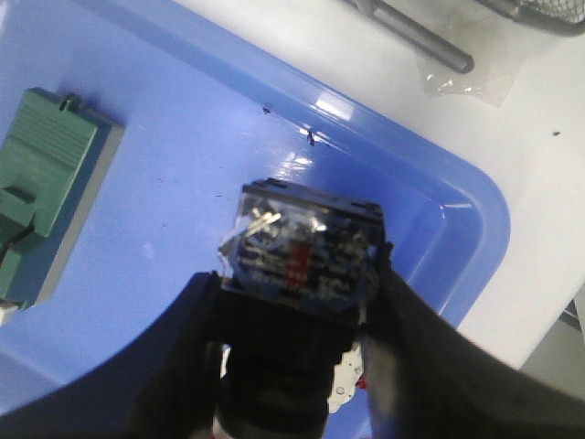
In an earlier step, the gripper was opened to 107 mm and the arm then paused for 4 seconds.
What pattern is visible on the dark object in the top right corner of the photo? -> It has a fine mesh pattern.
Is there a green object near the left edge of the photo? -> Yes, there is a green object near the left edge.
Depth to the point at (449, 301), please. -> 0.228 m
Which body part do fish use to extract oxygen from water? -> Fish use their gills to extract oxygen from water.
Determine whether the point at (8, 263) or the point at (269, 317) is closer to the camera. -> the point at (269, 317)
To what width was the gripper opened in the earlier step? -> The gripper was opened to 107 mm.
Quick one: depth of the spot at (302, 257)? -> 0.108 m
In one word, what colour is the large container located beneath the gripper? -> Blue
